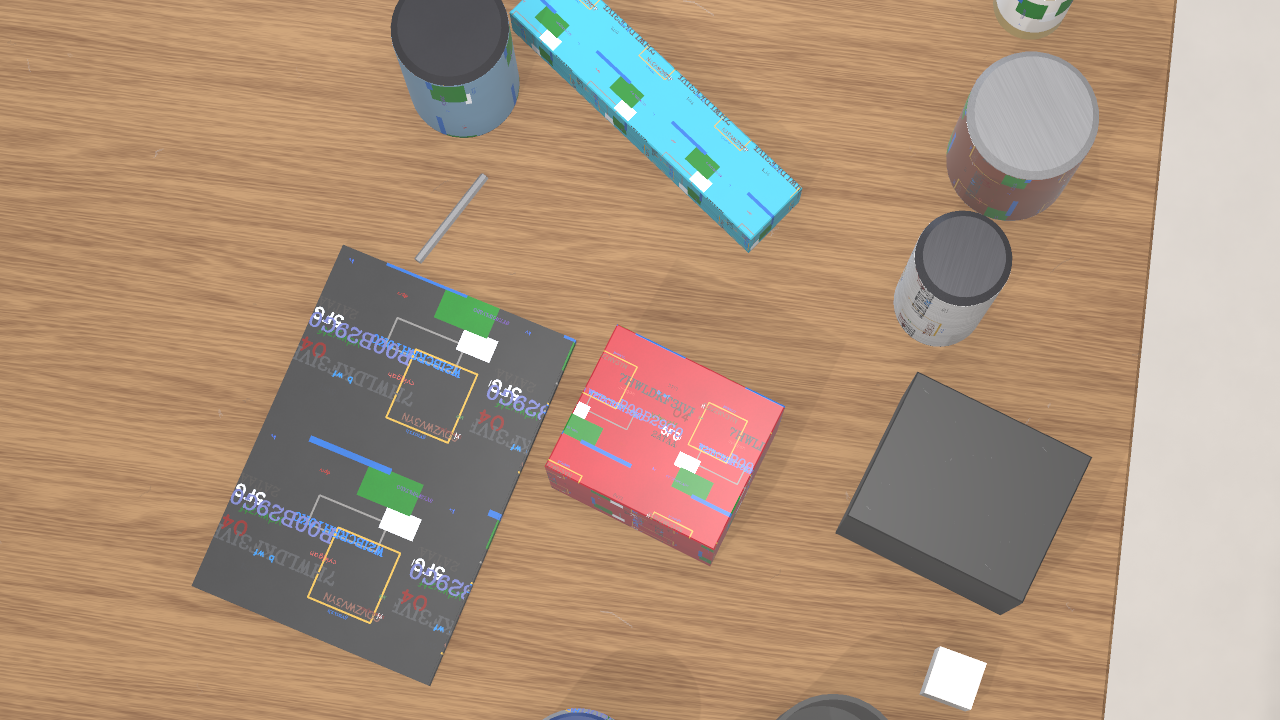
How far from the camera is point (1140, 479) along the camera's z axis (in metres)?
2.45

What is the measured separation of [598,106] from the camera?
5.027 ft

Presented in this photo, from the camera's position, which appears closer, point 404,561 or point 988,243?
point 988,243

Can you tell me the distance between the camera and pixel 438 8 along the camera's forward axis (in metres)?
1.43

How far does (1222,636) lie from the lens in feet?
7.96

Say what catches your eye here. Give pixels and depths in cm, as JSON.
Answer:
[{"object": "book", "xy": [385, 465], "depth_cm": 149.9}, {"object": "cube", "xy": [953, 679], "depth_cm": 145.9}]

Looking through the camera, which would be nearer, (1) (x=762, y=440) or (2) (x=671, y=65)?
(1) (x=762, y=440)

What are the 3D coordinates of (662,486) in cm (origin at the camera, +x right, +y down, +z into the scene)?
(1.2, 6.9, 140.8)

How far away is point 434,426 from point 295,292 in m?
0.12

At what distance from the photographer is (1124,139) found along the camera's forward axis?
5.054 feet

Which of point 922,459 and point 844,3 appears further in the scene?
point 844,3

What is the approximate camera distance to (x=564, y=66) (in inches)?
59.73

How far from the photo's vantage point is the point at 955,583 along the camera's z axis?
145.6 centimetres

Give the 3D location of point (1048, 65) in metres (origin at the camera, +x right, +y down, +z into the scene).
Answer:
(0.228, -0.164, 1.435)

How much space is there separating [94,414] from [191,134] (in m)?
0.18

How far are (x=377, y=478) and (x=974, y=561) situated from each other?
0.35 meters

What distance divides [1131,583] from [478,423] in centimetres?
110.0

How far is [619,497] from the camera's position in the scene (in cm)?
140.7
